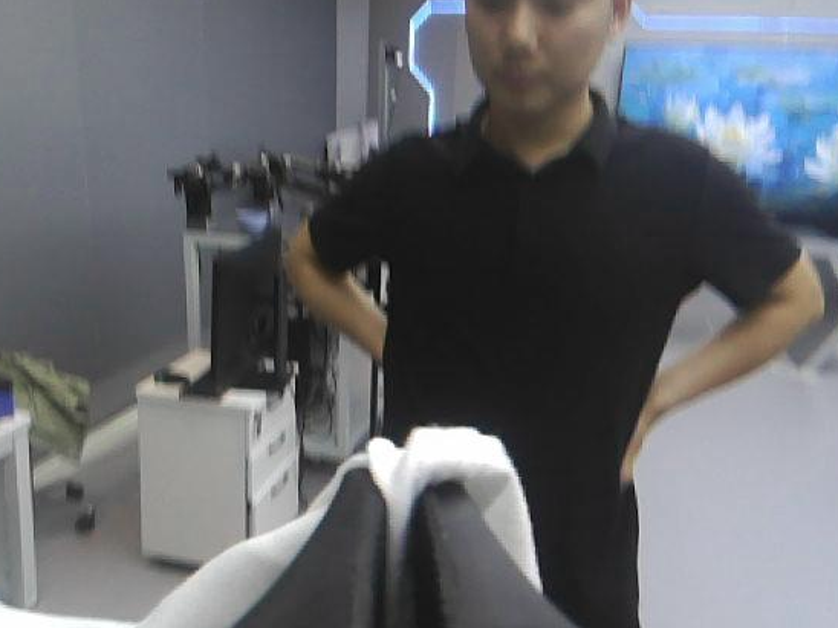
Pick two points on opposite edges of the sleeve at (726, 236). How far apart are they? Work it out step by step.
Actual span ≈ 11.0 cm
Edges: (696, 272), (756, 202)
Apparent span = sqrt((756 - 696)^2 + (272 - 202)^2) = 92 px
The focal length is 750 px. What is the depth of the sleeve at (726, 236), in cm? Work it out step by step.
Depth = focal length * actual span / apparent span = 750 * 11.0 / 92 = 89.7 cm
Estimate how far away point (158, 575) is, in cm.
273.0
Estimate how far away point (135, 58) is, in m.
3.67
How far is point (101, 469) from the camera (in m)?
3.46
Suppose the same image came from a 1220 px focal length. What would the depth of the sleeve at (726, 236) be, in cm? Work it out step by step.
Depth = focal length * actual span / apparent span = 1220 * 11.0 / 92 = 145.9 cm
